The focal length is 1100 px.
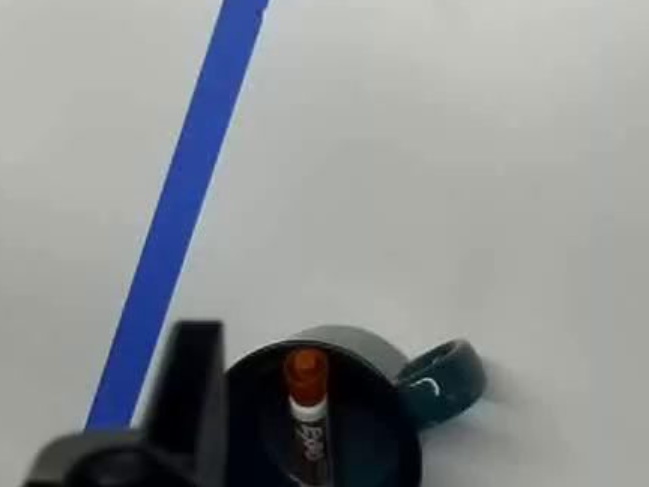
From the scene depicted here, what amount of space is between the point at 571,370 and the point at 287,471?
5.98 inches

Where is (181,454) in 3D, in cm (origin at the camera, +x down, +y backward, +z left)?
(2.4, -12.5, 1.6)

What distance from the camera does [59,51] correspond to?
23.37 inches

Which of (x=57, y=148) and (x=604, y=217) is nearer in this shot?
(x=604, y=217)

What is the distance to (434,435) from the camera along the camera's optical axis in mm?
571

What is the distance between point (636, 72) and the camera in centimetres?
54.0

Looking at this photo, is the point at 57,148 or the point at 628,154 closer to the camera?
the point at 628,154

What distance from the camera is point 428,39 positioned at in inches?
21.94

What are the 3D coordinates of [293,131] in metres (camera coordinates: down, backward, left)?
(-0.058, -0.573, 0.016)

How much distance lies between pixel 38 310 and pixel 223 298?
10.6 cm

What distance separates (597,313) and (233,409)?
18.6cm

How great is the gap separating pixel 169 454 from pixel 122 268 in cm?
48.3

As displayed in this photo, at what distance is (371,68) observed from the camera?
22.18 inches

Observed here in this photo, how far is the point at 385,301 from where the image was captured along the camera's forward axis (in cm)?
57.0

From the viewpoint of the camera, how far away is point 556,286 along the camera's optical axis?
55.4 centimetres

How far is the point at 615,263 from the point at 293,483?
0.641 ft

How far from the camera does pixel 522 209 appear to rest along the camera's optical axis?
0.555 metres

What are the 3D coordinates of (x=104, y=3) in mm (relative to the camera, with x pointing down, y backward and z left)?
(-128, -587, 118)

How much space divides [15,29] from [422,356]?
282 mm

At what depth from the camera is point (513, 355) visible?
560 mm

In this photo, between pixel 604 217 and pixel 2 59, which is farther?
pixel 2 59
